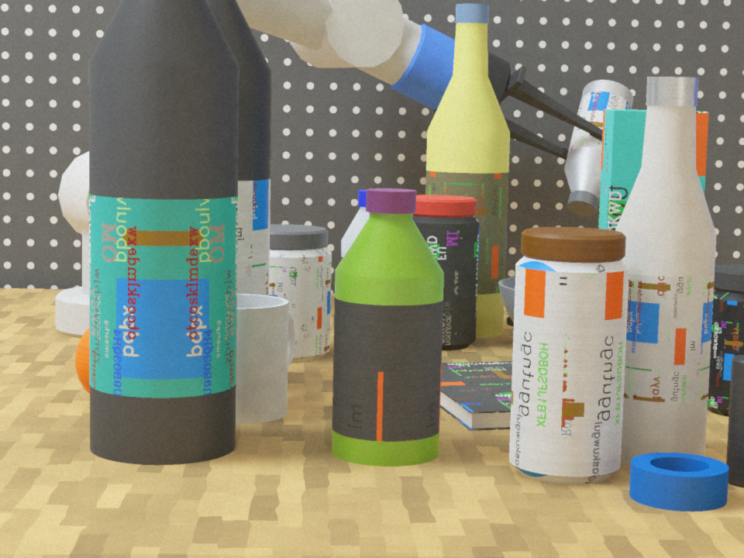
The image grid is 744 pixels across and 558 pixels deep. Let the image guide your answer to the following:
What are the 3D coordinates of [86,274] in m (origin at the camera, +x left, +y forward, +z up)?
(0.254, 1.273, 0.004)

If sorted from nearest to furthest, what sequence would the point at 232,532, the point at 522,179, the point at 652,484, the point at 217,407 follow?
the point at 232,532
the point at 652,484
the point at 217,407
the point at 522,179

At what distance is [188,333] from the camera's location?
827 mm

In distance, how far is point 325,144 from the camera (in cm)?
156.9

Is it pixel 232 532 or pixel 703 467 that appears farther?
pixel 703 467

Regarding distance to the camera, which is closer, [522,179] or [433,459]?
[433,459]

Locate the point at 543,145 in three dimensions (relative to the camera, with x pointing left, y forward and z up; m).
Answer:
(-0.183, 1.522, 0.142)

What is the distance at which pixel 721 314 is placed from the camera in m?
0.986

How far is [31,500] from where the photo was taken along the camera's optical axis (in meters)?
0.756

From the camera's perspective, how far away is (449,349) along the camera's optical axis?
123.2 cm

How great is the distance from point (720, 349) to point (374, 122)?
0.664 metres

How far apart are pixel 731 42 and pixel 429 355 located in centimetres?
87.2

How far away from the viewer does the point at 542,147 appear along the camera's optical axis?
1.524 m

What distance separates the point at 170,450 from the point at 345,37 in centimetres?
65.1

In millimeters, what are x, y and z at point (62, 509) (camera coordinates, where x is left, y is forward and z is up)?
(160, 740, -119)

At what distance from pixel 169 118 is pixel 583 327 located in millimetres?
260

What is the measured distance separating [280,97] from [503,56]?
0.815 feet

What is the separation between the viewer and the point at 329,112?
5.133 ft

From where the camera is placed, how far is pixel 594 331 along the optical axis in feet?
2.609

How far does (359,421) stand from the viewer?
2.761 ft

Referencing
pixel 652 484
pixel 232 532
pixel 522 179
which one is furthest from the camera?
pixel 522 179

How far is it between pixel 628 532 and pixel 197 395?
26.5 cm

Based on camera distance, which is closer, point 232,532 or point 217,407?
point 232,532
